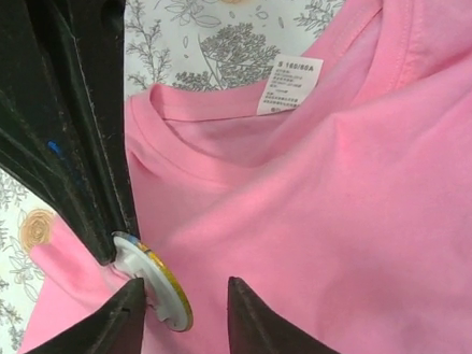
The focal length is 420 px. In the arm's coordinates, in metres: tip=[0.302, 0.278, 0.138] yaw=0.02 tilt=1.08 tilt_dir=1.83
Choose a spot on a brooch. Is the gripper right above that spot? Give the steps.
Brooch: at (158, 280)
Where the gripper would land: (185, 287)
Error right in the image ≈ -0.007 m
Error up in the image ≈ 0.002 m
Image right, in the arm's axes = (cos(yaw), sin(yaw)) = (cos(0.02), sin(0.02)) = (1.000, 0.020)
Image up, in the arm's axes = (-sin(yaw), cos(yaw)) = (-0.020, 1.000)
Move = error right × image right + error up × image up = -0.007 × (1.000, 0.020) + 0.002 × (-0.020, 1.000) = (-0.007, 0.002) m
New position = tip + move = (0.302, 0.278) + (-0.007, 0.002) = (0.295, 0.280) m
Distance to move = √((-0.007)² + 0.002²) = 0.007 m
Lined up (within 0.02 m)? 0.007 < 0.02, so yes
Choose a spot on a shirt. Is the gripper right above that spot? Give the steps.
Shirt: at (361, 185)
Where the gripper would land: (185, 287)
Error right in the image ≈ 0.056 m
Error up in the image ≈ 0.060 m
Image right, in the arm's axes = (cos(yaw), sin(yaw)) = (cos(0.02), sin(0.02)) = (1.000, 0.020)
Image up, in the arm's axes = (-sin(yaw), cos(yaw)) = (-0.020, 1.000)
Move = error right × image right + error up × image up = 0.056 × (1.000, 0.020) + 0.060 × (-0.020, 1.000) = (0.055, 0.061) m
New position = tip + move = (0.302, 0.278) + (0.055, 0.061) = (0.357, 0.339) m
Distance to move = √(0.055² + 0.061²) = 0.082 m
Lined up (within 0.02 m)? 0.082 ≥ 0.02, so no
